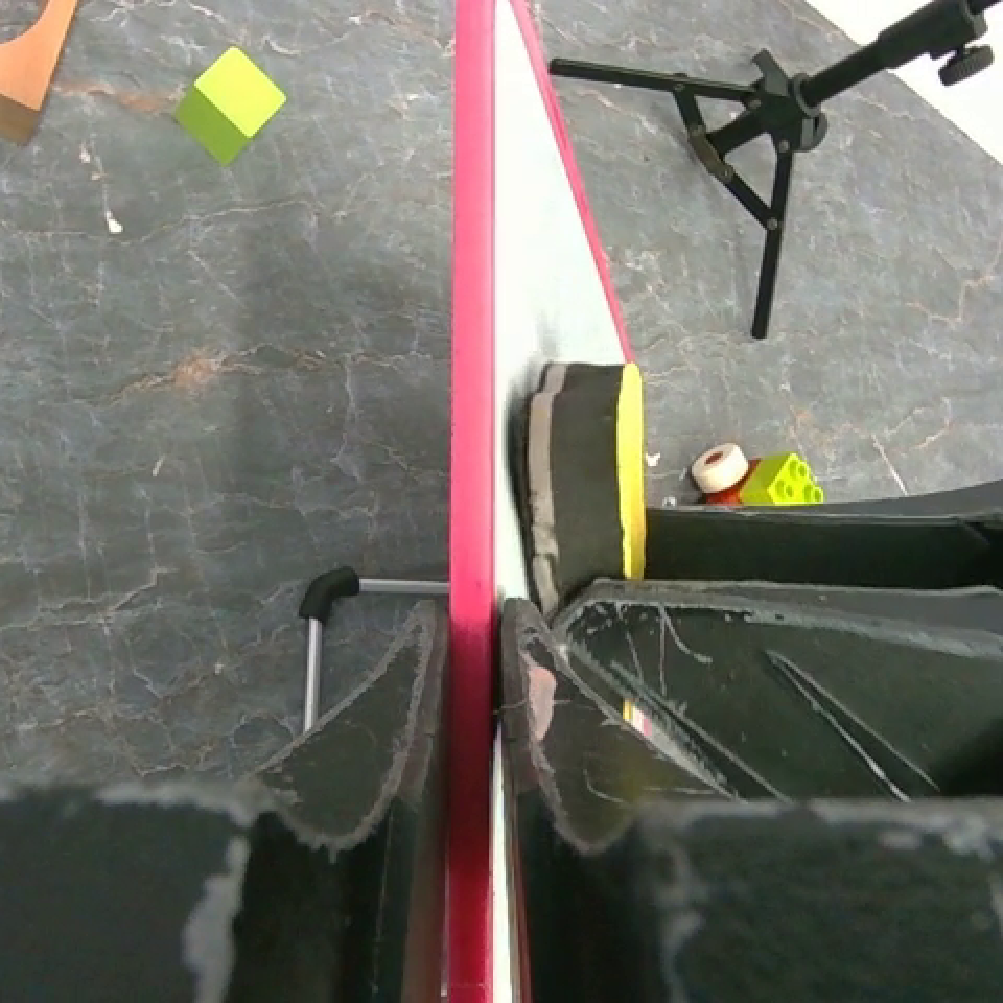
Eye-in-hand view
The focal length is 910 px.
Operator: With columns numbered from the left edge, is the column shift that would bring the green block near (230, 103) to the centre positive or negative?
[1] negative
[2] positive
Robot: 2
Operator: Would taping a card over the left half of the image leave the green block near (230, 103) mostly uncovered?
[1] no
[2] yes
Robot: 1
